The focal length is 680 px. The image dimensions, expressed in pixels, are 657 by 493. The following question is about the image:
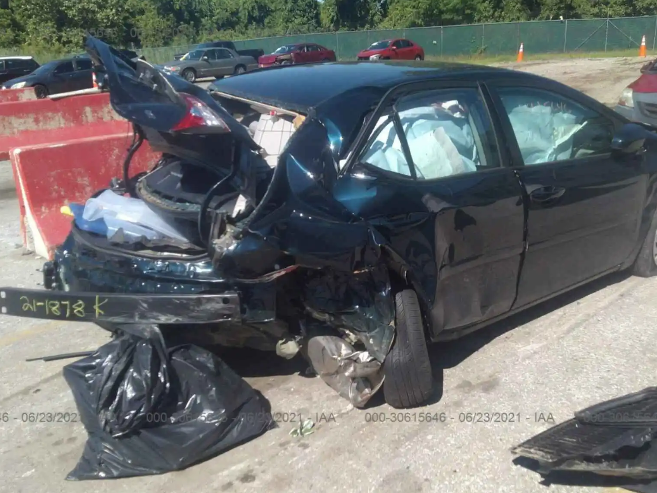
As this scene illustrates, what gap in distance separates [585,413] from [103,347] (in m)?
2.38

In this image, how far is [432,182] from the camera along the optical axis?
3.49 meters

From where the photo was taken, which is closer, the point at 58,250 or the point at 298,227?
the point at 298,227

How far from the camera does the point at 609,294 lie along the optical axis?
16.0ft

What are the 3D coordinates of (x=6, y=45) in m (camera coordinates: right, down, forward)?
(-21.24, -13.24, 46.06)

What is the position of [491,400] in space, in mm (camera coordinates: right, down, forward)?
(875, 827, 3612)

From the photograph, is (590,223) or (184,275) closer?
(184,275)

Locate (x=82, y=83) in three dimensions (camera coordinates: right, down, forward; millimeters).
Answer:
(-8369, -5534, 23620)

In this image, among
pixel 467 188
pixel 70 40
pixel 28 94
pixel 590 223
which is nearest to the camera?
pixel 467 188

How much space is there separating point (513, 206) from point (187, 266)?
1778 millimetres

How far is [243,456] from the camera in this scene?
10.6ft

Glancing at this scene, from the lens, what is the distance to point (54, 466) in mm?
3264

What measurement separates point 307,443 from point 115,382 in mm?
951

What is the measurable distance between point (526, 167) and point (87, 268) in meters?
2.47

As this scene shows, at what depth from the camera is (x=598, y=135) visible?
444 cm

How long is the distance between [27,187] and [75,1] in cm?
4656

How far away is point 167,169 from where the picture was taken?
3.97m

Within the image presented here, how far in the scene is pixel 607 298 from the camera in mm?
4820

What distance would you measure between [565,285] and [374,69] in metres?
1.82

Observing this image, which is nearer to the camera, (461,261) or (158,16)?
(461,261)

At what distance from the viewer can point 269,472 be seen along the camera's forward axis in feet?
10.2

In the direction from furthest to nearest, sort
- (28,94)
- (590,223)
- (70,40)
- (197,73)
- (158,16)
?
(158,16) → (70,40) → (197,73) → (28,94) → (590,223)

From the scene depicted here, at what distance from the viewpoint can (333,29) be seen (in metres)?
56.8
